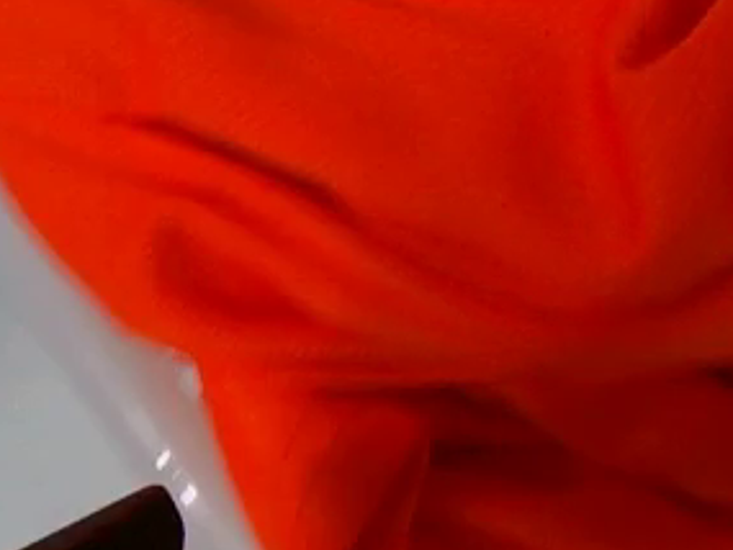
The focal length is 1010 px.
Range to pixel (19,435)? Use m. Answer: The camera is 0.382 meters from pixel (19,435).
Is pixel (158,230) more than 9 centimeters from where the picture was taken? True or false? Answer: True.
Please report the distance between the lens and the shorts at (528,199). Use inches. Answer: It's 6.9 inches away.
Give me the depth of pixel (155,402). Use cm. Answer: The depth is 21.9 centimeters.
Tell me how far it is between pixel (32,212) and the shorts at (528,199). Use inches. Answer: The distance is about 4.1 inches.
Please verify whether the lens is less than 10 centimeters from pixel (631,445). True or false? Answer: False.
